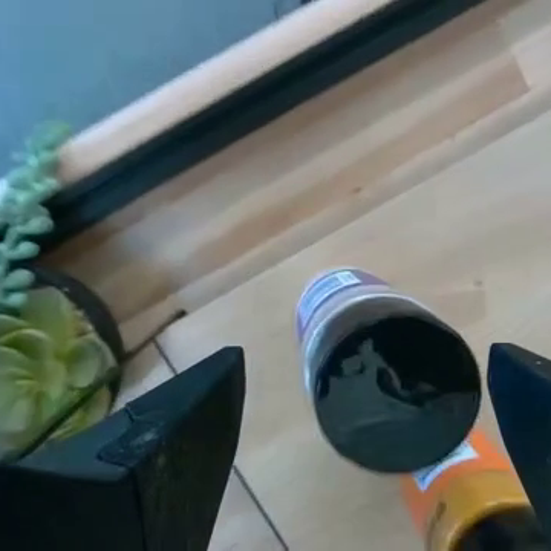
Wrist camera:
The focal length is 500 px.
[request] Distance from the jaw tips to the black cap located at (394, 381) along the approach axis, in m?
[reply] Estimated 0.013 m.
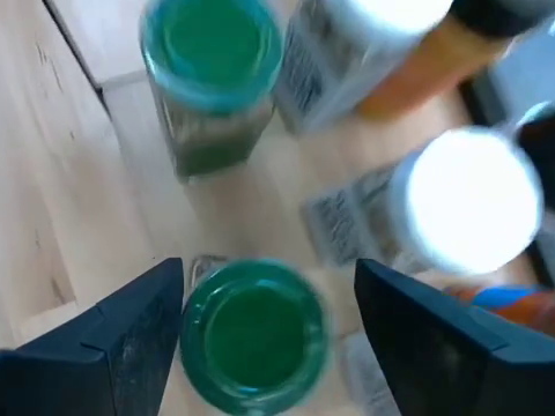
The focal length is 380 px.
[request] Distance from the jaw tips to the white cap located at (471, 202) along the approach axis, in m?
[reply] Estimated 0.013 m.
